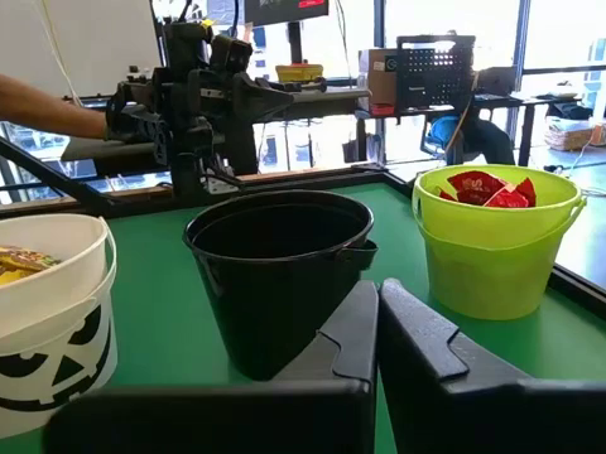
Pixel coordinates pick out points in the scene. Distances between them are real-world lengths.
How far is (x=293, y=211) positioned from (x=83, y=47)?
3.350 m

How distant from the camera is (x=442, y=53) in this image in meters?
2.541

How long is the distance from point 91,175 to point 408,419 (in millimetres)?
1115

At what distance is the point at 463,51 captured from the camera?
258.3 centimetres

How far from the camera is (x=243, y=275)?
27.0cm

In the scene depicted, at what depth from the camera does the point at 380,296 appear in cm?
9.0

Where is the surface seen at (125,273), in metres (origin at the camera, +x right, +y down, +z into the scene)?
(-0.213, 0.056, 0.515)

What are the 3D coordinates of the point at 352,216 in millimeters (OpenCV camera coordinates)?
(45, -9, 359)

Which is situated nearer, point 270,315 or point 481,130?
point 270,315

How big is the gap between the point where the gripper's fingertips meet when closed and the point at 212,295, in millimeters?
217

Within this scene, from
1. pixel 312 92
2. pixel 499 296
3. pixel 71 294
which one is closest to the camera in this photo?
pixel 71 294

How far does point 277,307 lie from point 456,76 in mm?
2781

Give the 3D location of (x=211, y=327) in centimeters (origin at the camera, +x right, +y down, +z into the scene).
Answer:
(-8.5, 9.5, 39.4)

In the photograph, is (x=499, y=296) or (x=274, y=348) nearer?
(x=274, y=348)

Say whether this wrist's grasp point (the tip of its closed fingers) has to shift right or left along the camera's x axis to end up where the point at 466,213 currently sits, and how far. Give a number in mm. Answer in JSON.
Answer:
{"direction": "right", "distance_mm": 115}

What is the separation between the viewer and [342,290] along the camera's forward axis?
29.2 centimetres

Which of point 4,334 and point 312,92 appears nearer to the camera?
point 4,334

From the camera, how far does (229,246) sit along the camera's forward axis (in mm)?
377

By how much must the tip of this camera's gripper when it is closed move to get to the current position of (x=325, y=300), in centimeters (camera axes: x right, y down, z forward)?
(-0.5, 3.2, 17.9)

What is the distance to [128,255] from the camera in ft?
1.849

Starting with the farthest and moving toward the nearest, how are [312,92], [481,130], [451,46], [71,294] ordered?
[481,130]
[451,46]
[312,92]
[71,294]

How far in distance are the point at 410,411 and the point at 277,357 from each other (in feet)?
0.815

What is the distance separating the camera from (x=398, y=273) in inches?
18.20

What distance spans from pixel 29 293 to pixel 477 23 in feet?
14.139

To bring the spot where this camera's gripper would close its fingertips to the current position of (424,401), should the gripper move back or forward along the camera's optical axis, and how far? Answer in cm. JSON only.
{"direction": "back", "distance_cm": 4.4}

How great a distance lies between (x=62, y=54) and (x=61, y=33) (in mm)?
140

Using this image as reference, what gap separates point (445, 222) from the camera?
0.346 m
